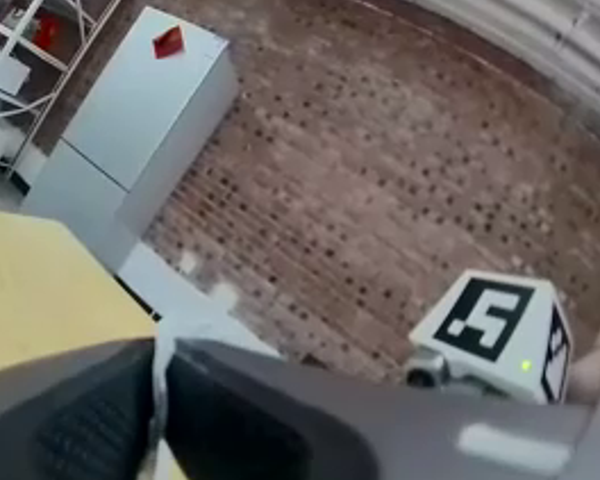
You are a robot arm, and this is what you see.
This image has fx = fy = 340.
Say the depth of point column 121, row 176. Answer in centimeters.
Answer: 138cm
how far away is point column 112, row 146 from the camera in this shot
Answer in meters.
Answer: 1.37m
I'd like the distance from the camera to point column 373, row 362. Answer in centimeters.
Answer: 195cm
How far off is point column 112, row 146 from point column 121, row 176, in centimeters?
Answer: 16cm
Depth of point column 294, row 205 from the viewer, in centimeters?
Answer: 196cm
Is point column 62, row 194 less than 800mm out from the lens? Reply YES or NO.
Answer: NO
